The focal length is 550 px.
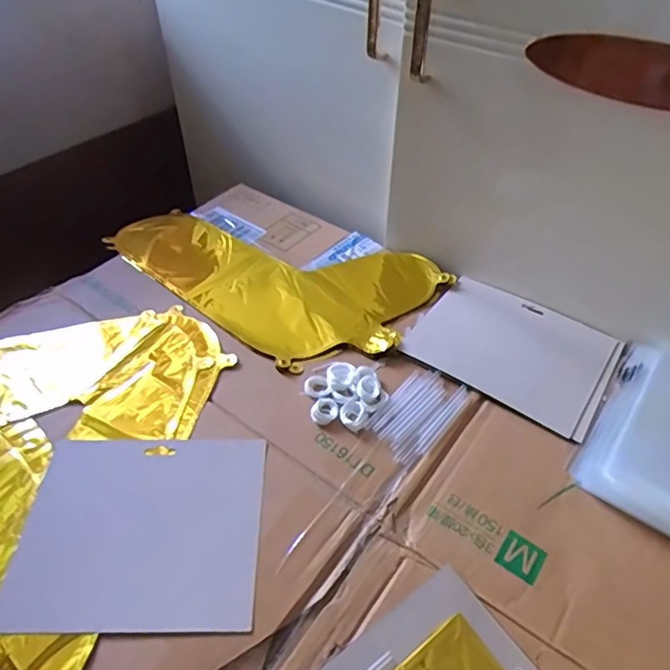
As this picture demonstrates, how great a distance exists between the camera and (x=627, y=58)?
46.2cm

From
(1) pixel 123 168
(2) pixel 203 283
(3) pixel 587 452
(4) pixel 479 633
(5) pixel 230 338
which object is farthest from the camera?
(1) pixel 123 168

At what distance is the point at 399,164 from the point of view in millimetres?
673

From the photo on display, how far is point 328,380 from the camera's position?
22.27 inches

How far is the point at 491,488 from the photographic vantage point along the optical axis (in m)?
0.496

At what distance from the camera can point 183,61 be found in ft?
3.334

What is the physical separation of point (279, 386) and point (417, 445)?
0.151 m

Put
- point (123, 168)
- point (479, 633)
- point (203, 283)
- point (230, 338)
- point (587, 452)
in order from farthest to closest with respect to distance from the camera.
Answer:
1. point (123, 168)
2. point (203, 283)
3. point (230, 338)
4. point (587, 452)
5. point (479, 633)

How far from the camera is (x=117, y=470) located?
1.671ft

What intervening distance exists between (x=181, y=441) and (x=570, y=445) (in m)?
0.368

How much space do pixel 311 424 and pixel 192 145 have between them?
81.4 centimetres

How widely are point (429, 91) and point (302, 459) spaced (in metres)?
0.415

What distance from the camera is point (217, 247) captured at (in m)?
0.741

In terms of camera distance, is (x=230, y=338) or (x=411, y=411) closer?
(x=411, y=411)

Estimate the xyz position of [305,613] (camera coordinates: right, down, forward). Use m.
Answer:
(-0.023, 0.212, 0.422)

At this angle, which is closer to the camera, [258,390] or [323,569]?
[323,569]

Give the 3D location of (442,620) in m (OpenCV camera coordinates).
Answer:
(0.079, 0.211, 0.411)

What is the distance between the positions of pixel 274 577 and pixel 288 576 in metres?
0.011

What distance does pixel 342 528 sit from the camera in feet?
1.530

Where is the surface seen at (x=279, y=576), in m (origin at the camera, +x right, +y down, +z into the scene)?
(-0.044, 0.191, 0.438)

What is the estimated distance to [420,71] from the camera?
0.575 m

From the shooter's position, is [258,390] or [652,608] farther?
[258,390]

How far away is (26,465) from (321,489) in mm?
270
